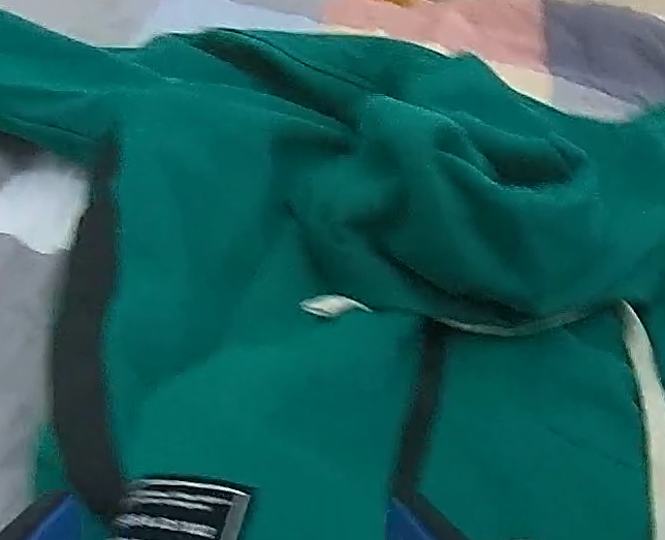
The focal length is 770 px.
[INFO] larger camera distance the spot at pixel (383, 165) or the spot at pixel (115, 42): The spot at pixel (115, 42)
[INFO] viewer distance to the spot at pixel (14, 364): 34.7 cm
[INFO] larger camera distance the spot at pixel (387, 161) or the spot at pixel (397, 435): The spot at pixel (387, 161)
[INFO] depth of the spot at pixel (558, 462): 36.4 cm
